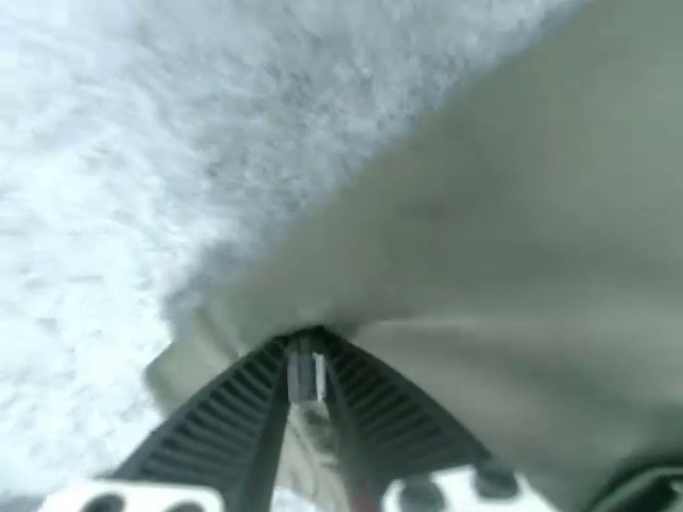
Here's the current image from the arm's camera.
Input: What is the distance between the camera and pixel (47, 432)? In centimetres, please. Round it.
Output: About 16 cm.
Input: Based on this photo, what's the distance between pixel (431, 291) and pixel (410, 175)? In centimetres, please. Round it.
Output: Around 3 cm, point to point.
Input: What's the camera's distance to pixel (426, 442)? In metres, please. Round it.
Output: It's about 0.09 m away.
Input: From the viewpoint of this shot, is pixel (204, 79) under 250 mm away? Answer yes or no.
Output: yes
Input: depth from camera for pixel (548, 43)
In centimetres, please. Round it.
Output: It's 11 cm away.
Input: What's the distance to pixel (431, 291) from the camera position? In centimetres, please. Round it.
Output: 13 cm from the camera.
